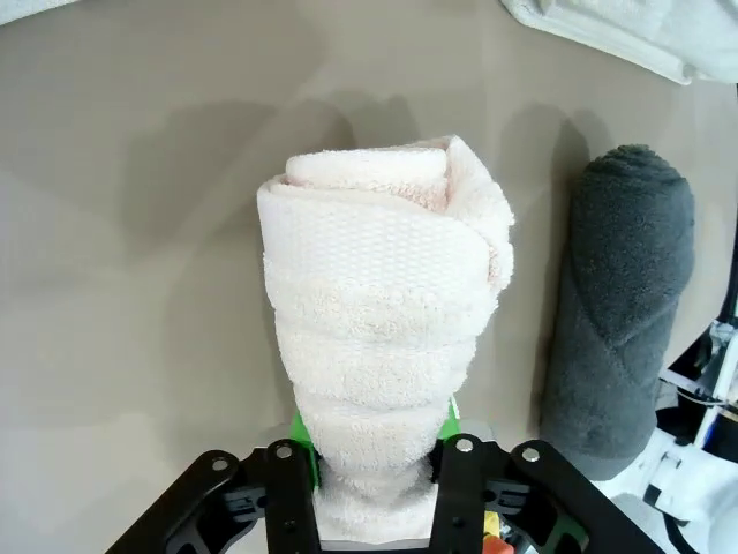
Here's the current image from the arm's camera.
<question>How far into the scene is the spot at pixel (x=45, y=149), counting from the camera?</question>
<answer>Approximately 102 mm.</answer>
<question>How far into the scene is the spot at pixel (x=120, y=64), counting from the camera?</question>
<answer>Approximately 108 mm.</answer>
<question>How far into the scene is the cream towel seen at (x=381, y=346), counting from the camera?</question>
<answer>Approximately 98 mm.</answer>
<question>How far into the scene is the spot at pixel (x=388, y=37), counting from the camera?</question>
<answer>Approximately 150 mm.</answer>
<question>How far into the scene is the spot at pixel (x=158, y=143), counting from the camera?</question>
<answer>Approximately 122 mm.</answer>
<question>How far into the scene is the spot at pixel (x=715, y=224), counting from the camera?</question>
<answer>Approximately 414 mm.</answer>
